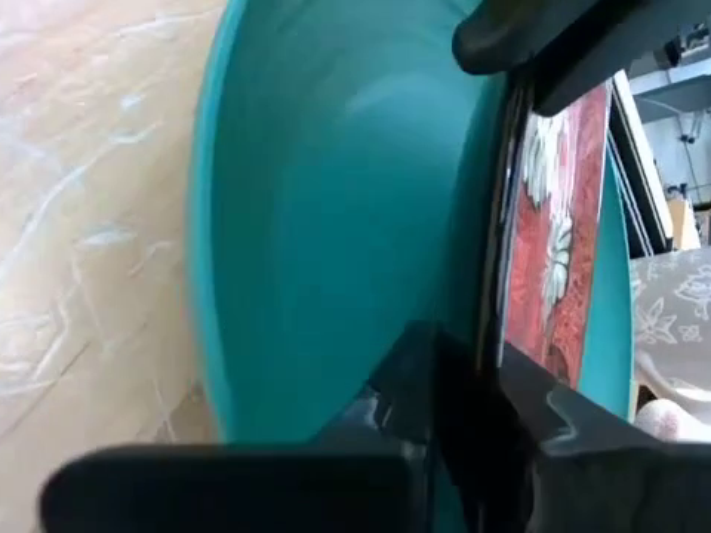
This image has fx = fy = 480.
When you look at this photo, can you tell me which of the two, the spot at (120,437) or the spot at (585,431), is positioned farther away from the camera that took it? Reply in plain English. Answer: The farther one is the spot at (120,437).
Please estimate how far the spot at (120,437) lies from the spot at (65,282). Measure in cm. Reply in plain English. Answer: Close to 3.3 cm.
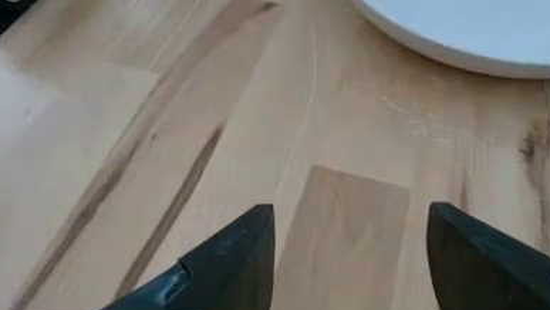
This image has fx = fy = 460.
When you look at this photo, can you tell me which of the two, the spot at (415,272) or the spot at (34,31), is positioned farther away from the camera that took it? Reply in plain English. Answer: The farther one is the spot at (34,31).
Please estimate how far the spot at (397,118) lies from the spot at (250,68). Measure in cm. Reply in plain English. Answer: Close to 7.7 cm.
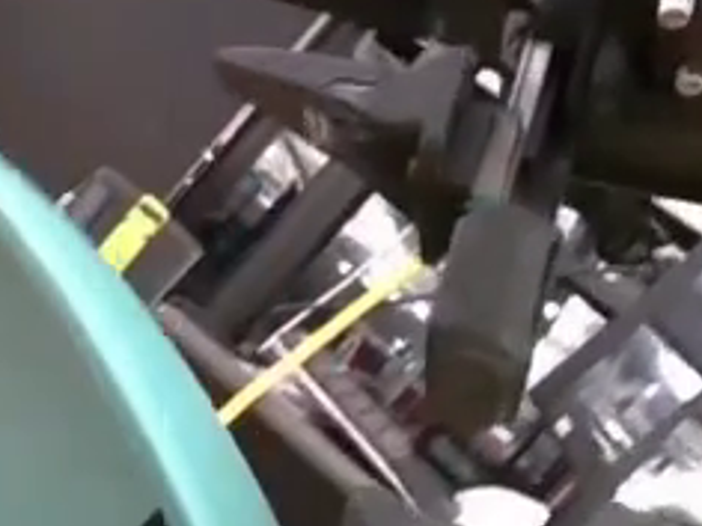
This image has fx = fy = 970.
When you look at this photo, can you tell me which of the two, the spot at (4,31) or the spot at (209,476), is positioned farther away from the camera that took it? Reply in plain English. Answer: The farther one is the spot at (4,31).
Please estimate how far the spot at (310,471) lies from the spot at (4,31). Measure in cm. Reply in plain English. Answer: Close to 196.5 cm.
